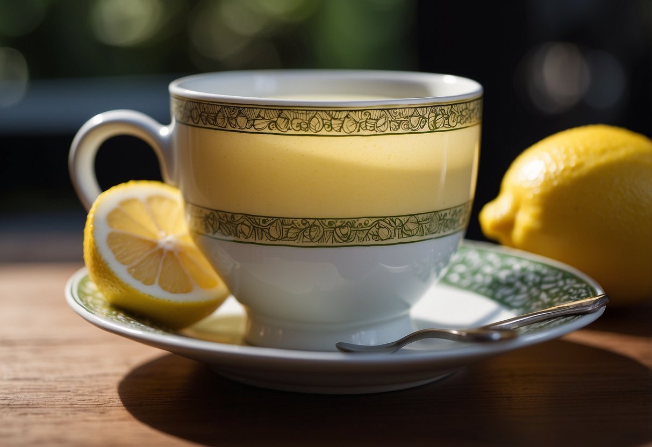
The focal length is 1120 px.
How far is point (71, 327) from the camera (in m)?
0.36
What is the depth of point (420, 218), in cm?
30.5
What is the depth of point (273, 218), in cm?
29.8
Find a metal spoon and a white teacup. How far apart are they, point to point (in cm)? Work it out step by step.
Metal spoon: at (487, 330), depth: about 27.5 cm
White teacup: at (314, 190), depth: about 29.4 cm
Difference across the image: about 5.5 cm
Depth difference = 29.4 - 27.5 = 1.9 cm
Distance = sqrt(difference across the image^2 + depth difference^2) = sqrt(5.5^2 + 1.9^2) = 5.8 cm
